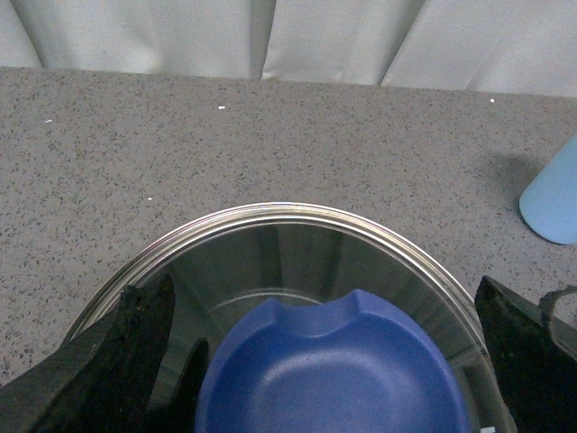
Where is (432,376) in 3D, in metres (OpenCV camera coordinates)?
(0.033, 0.035, 0.081)

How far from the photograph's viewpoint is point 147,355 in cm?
8.4

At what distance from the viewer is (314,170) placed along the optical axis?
0.29 meters

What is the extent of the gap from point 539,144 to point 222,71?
1.048 ft

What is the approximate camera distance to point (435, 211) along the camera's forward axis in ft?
0.94

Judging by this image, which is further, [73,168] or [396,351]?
[73,168]

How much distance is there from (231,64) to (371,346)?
306 mm

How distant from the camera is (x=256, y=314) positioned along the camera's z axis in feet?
0.28

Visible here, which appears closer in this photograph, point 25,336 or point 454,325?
point 454,325

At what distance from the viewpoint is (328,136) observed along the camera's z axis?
0.32 m

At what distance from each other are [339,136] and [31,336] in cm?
26.3

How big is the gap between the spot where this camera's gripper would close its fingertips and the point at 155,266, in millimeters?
71

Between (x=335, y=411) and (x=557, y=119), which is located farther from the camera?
(x=557, y=119)

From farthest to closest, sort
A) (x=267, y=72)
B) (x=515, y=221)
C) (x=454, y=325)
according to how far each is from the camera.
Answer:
(x=267, y=72), (x=515, y=221), (x=454, y=325)

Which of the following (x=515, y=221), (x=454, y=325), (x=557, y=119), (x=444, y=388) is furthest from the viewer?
(x=557, y=119)

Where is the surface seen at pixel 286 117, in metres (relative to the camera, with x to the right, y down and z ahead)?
(-0.002, -0.093, 0.322)

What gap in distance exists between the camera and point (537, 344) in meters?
0.08

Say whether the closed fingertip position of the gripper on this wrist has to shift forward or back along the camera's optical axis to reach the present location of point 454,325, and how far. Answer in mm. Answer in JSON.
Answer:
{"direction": "forward", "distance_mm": 40}

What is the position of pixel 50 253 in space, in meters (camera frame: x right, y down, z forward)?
(-0.148, 0.020, 0.223)

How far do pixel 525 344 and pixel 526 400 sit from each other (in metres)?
0.01

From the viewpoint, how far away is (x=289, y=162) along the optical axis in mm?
293

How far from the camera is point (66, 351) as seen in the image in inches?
2.71

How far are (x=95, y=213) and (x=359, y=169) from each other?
20.2 cm

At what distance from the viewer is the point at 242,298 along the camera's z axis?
0.21m

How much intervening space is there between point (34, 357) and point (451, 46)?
399 mm

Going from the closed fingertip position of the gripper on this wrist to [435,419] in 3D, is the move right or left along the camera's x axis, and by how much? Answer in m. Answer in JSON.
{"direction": "right", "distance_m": 0.022}

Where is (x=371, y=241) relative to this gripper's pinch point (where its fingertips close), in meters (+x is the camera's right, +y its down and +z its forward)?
(0.026, -0.010, 0.054)
